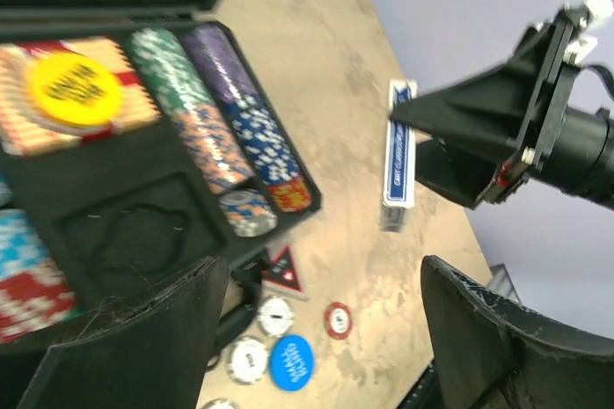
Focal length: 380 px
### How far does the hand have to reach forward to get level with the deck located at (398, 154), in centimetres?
10.0 cm

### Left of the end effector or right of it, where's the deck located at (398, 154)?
Right

